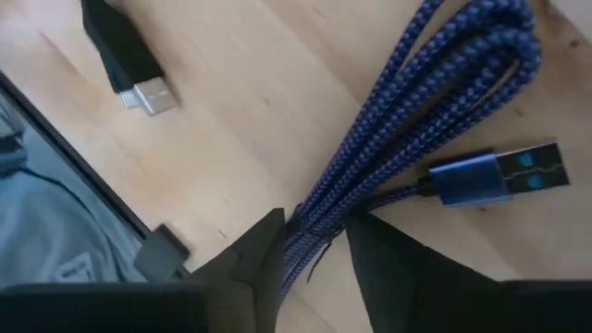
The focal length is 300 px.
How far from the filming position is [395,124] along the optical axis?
0.075 metres

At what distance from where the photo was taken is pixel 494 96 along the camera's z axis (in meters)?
0.066

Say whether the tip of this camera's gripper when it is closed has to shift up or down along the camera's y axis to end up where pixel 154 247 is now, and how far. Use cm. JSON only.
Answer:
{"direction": "down", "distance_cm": 2.1}

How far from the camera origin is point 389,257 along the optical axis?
76 millimetres

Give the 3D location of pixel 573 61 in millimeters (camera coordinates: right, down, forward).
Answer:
(57, -22, 61)

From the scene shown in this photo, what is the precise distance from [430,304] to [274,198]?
62 millimetres

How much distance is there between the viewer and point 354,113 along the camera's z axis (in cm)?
8.3

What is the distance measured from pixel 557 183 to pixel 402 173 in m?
0.035

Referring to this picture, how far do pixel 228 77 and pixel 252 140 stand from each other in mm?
21

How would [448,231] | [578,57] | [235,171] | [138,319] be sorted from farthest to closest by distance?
1. [235,171]
2. [448,231]
3. [578,57]
4. [138,319]

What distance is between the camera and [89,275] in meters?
0.182

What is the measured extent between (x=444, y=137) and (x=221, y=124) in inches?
2.70

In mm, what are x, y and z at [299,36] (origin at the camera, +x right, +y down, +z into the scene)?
(2, -35, 80)

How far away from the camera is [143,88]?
0.349ft

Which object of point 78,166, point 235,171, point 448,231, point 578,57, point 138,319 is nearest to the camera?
point 138,319

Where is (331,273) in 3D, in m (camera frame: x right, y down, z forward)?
(0.014, 0.039, 0.111)

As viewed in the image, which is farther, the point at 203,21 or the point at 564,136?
the point at 203,21

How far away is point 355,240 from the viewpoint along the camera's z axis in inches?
3.84

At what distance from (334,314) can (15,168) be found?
19.7cm

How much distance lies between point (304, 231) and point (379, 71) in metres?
0.056

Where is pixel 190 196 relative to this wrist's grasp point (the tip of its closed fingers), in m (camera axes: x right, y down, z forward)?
(-0.054, -0.007, 0.017)

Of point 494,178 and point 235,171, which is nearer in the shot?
point 494,178

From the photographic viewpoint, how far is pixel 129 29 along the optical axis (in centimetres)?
10.0

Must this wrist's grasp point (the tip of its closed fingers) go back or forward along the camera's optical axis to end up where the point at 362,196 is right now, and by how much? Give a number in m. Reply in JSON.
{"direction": "back", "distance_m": 0.022}

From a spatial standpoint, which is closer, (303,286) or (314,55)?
(314,55)

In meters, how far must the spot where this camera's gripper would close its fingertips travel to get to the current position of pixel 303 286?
0.032

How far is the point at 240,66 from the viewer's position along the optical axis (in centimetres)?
9.0
